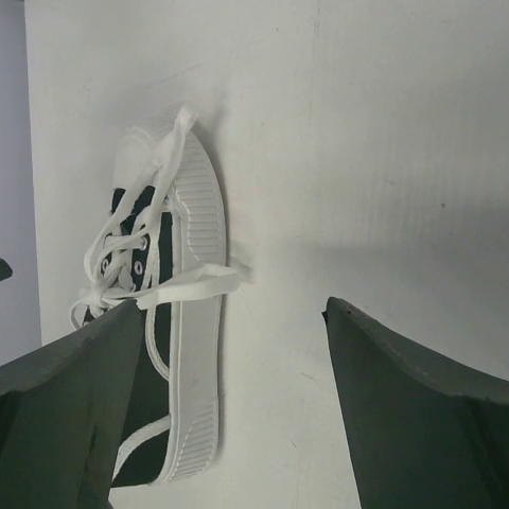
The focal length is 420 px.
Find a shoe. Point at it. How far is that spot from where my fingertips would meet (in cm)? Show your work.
Where the fingertips would meet: at (233, 308), depth ~ 14.9 cm
Shoe: at (157, 255), depth ~ 24.3 cm
Forward = object depth - fingertip depth = 24.3 - 14.9 = 9.4 cm
Right of the fingertips ~ -4.6 cm
Down from the fingertips ~ -2.0 cm
Total distance = sqrt(forward**2 + right**2 + down**2) = sqrt(9.4**2 + (-4.6)**2 + (-2.0)**2) = 10.7 cm
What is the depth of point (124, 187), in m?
0.277
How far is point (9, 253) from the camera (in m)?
0.722
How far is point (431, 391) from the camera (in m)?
0.071
